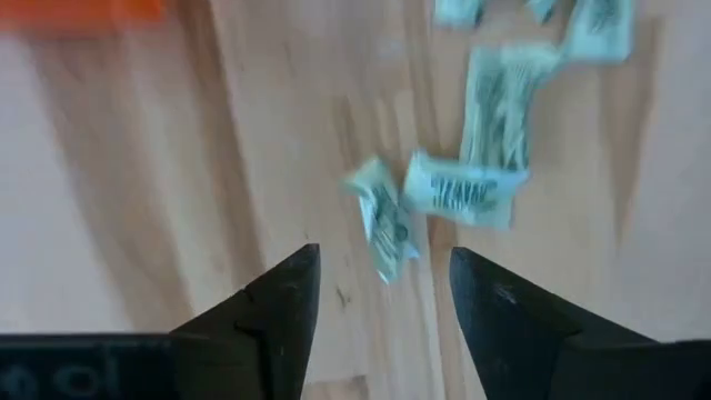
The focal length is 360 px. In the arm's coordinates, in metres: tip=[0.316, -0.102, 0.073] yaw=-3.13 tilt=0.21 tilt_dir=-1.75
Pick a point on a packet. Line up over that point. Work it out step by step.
Packet: pixel (383, 210)
Where the gripper would land: (373, 220)
Error right in the picture ≈ 0.006 m
Error up in the picture ≈ 0.005 m
Picture right, in the arm's axes = (cos(yaw), sin(yaw)) = (cos(-3.13), sin(-3.13)) = (-1.000, -0.012)
Picture up, in the arm's axes = (-sin(yaw), cos(yaw)) = (0.012, -1.000)
Move = error right × picture right + error up × picture up = 0.006 × (-1.000, -0.012) + 0.005 × (0.012, -1.000) = (-0.006, -0.005) m
Target = tip + move = (0.316, -0.102) + (-0.006, -0.005) = (0.310, -0.107) m
Distance to move = √((-0.006)² + (-0.005)²) = 0.008 m
Lined up before moving (within 0.02 m)? 0.008 < 0.02, so yes
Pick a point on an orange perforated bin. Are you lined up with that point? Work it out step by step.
Orange perforated bin: pixel (48, 18)
Where the gripper would land: (373, 220)
Error right in the picture ≈ -0.147 m
Error up in the picture ≈ 0.096 m
Picture right, in the arm's axes = (cos(yaw), sin(yaw)) = (cos(-3.13), sin(-3.13)) = (-1.000, -0.012)
Picture up, in the arm's axes = (-sin(yaw), cos(yaw)) = (0.012, -1.000)
Move = error right × picture right + error up × picture up = -0.147 × (-1.000, -0.012) + 0.096 × (0.012, -1.000) = (0.148, -0.094) m
Target = tip + move = (0.316, -0.102) + (0.148, -0.094) = (0.464, -0.196) m
Distance to move = √(0.148² + (-0.094)²) = 0.175 m
Lined up (within 0.02 m)? 0.175 ≥ 0.02, so no
